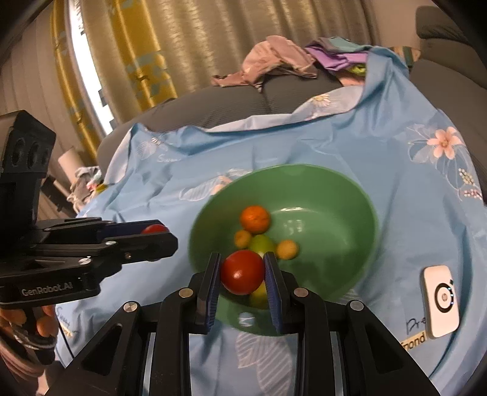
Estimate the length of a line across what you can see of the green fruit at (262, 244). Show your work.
Real span ≈ 3.2 cm
Endpoints: (252, 238), (273, 252)
Apparent span = √((273 - 252)² + (252 - 238)²) = 25 px
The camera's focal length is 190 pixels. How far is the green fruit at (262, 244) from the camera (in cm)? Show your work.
Distance = focal length · real span / apparent span = 190 · 3.2 / 25 = 24.3 cm
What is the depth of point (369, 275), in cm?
17.6
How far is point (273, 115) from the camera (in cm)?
51.2
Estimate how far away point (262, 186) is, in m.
0.274
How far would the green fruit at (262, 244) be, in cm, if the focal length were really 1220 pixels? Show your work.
Distance = focal length · real span / apparent span = 1220 · 3.2 / 25 = 156.2 cm
